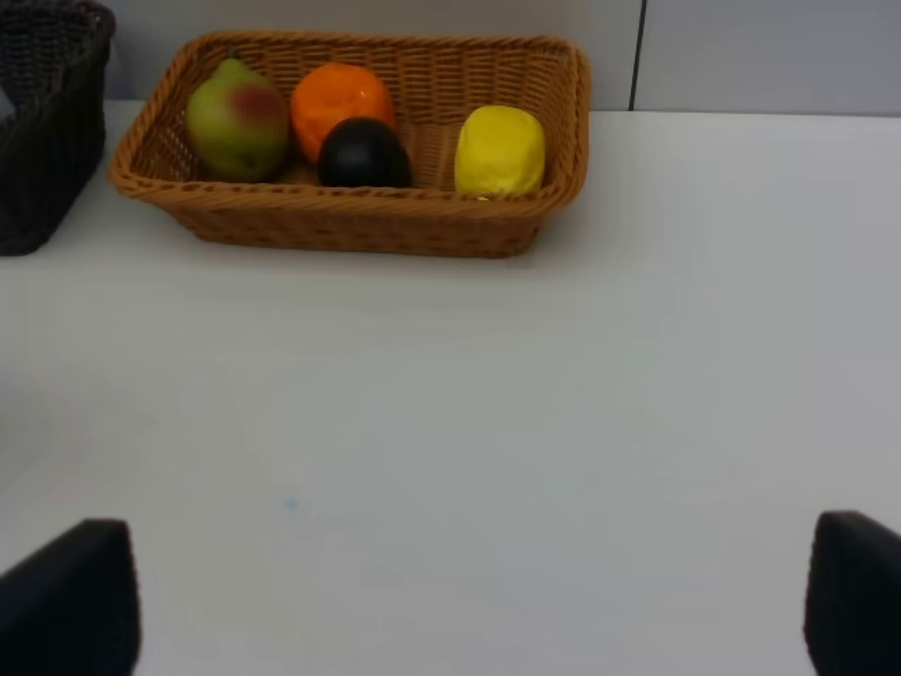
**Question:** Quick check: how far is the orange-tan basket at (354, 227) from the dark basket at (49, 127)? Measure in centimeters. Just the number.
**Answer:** 20.4

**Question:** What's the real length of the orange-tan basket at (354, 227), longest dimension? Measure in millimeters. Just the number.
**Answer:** 291

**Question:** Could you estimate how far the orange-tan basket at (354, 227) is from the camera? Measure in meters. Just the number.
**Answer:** 0.524

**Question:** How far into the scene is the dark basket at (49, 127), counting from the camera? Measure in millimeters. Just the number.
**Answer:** 540

